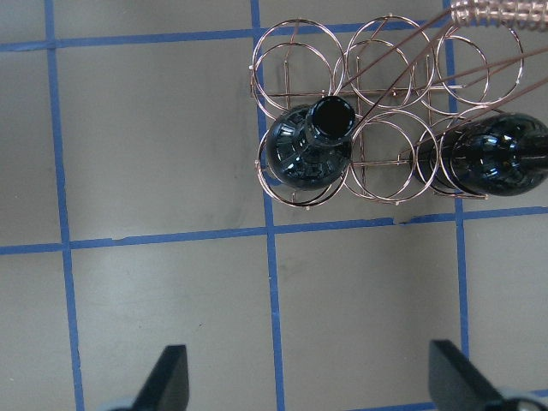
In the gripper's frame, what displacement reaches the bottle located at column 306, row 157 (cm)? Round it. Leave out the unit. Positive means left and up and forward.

(-1, 8, 15)

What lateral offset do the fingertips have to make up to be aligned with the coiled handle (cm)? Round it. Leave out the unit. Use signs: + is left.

-9

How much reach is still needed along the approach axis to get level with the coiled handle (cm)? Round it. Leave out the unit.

2

